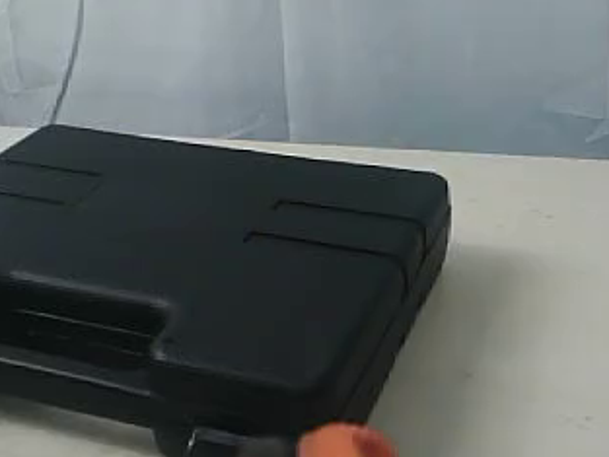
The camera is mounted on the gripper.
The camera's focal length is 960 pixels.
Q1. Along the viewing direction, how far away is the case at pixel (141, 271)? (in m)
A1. I'd estimate 0.451 meters.

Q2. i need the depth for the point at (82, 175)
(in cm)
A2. Around 54.7 centimeters.

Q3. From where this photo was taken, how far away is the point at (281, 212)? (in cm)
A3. 49.9 centimeters or so.

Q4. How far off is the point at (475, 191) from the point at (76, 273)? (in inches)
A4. It's about 11.5 inches.

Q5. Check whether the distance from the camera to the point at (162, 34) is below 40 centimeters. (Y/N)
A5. N

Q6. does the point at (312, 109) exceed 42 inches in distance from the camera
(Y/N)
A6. N

